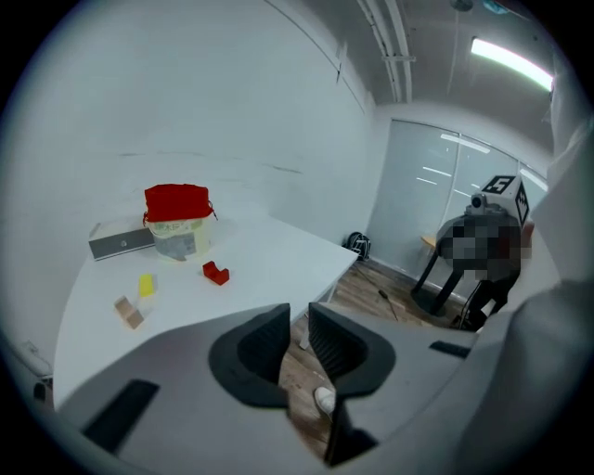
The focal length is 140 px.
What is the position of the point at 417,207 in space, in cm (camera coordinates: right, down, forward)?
(179.8, -44.3, 171.2)

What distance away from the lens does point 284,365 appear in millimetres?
658

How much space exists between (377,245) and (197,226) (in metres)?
2.532

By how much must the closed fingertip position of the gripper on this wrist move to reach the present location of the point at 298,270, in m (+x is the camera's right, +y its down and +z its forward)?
(-0.006, 0.043, 0.282)

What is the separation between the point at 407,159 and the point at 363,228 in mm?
1340

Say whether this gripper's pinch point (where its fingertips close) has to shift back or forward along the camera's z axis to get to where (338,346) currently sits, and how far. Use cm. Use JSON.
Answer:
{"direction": "back", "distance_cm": 4.4}

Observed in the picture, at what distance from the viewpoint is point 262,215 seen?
2.791ft

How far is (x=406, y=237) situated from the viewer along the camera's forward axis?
1.904 meters

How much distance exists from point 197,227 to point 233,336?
0.365 metres

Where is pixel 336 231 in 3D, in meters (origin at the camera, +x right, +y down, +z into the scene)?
(0.546, -0.074, 1.933)

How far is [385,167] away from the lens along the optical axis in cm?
187.1

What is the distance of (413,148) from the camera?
1522 mm

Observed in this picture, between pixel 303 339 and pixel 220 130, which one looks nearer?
pixel 220 130

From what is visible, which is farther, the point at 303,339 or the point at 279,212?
the point at 279,212

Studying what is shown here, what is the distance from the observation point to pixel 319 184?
1207 millimetres

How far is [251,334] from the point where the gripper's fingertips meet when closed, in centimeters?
5.4

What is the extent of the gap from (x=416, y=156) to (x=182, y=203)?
8.639ft

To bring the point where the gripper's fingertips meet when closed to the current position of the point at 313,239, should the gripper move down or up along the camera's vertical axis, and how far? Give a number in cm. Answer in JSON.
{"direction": "up", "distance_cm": 3.9}

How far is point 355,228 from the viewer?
2350 millimetres

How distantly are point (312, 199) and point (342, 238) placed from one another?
1.274 meters

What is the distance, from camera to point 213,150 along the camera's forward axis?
500 millimetres

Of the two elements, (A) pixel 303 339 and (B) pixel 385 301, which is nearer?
(A) pixel 303 339

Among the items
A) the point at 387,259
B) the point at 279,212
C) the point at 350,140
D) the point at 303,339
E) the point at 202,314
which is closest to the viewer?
the point at 202,314

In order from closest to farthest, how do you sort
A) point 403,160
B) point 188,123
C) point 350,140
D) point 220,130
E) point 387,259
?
point 188,123
point 220,130
point 350,140
point 403,160
point 387,259

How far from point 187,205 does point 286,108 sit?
0.811 meters

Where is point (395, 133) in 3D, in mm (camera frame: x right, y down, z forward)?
(1518, -1609, 1606)

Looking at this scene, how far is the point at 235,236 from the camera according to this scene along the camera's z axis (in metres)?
0.525
